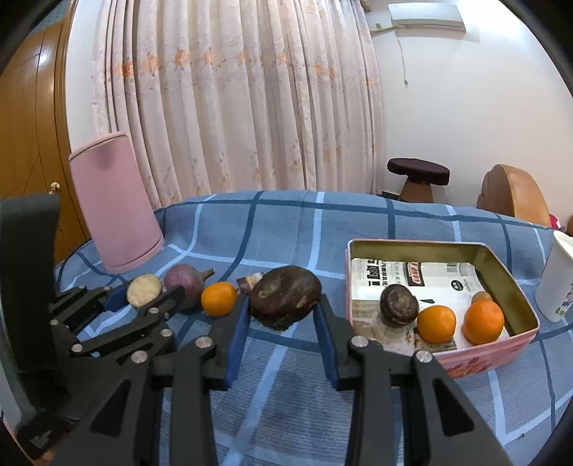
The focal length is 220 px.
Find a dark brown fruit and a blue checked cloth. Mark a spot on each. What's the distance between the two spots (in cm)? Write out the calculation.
Dark brown fruit: at (285, 295), depth ~ 10.6 cm
Blue checked cloth: at (281, 413), depth ~ 12.8 cm
Offset across the image ~ 10.0 cm
Depth offset = 12.8 - 10.6 = 2.2 cm
Total distance = sqrt(offset across the image**2 + depth offset**2) = sqrt(10.0**2 + 2.2**2) = 10.2 cm
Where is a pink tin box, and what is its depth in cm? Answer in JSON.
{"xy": [452, 251], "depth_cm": 21.5}
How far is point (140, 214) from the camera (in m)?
0.320
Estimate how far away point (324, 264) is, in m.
0.278
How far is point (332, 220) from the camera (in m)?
0.301
